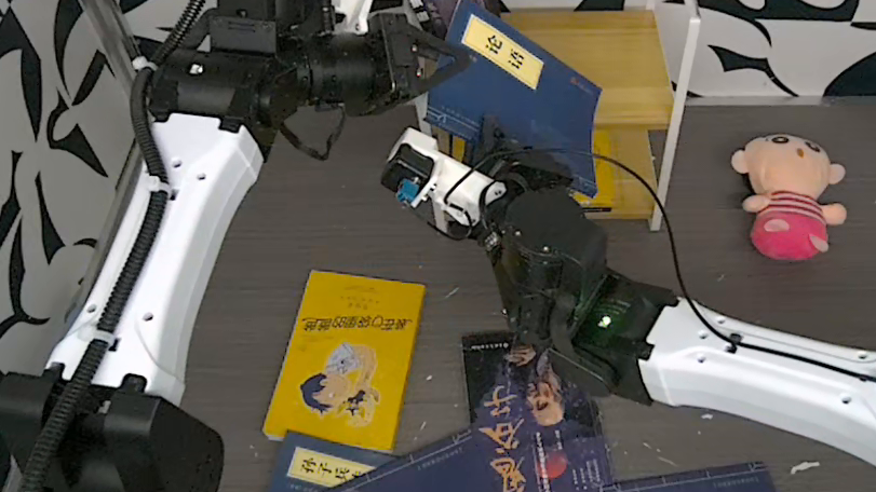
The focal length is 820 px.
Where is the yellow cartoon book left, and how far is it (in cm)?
(346, 371), 94.5 cm
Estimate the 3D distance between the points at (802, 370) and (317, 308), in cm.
64.1
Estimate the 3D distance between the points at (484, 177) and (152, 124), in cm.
24.6
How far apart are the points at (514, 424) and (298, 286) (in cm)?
31.6
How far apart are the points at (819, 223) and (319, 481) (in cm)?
67.9
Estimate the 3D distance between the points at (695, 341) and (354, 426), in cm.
48.6
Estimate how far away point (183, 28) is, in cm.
59.2
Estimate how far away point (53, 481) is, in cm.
47.1
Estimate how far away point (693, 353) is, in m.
0.552
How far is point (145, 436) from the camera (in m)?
0.435
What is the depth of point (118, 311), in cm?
46.6
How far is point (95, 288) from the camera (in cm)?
48.0
